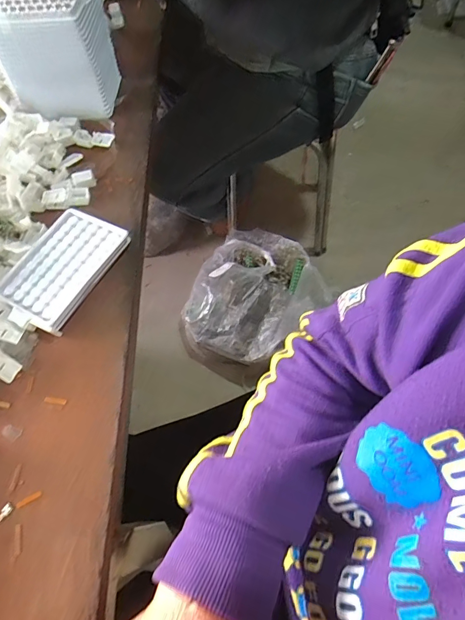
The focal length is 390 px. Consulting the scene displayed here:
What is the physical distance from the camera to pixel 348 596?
0.723ft

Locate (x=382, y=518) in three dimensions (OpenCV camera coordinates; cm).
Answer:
(8.8, 12.3, 23.1)

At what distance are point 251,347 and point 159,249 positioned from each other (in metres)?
0.507

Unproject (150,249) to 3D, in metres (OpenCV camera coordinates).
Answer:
(-0.266, -0.195, 1.261)

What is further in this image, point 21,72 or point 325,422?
point 21,72

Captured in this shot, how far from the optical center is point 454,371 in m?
0.182

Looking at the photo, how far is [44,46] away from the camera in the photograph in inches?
18.62

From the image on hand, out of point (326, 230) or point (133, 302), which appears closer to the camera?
point (133, 302)

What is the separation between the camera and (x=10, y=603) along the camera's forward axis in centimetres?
29.1

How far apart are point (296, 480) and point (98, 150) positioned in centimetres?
47.0

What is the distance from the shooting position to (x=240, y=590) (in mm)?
213

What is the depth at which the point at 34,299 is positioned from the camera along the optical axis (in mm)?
403

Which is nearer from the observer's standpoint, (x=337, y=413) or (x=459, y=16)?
(x=337, y=413)

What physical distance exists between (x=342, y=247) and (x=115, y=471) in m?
1.027

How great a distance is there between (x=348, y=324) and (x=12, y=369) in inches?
12.49

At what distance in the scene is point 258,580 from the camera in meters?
0.219

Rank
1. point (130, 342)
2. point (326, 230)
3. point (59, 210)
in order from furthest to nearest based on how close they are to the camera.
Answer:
1. point (326, 230)
2. point (59, 210)
3. point (130, 342)

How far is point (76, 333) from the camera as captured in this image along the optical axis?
1.288ft

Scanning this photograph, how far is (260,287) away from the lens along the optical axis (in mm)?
967

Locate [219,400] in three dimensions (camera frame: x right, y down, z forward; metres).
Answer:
(-0.035, 0.240, 1.028)

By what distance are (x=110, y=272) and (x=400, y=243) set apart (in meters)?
1.058

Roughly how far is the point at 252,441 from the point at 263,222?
118.2cm

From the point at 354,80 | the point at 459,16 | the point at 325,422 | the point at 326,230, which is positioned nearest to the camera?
the point at 325,422
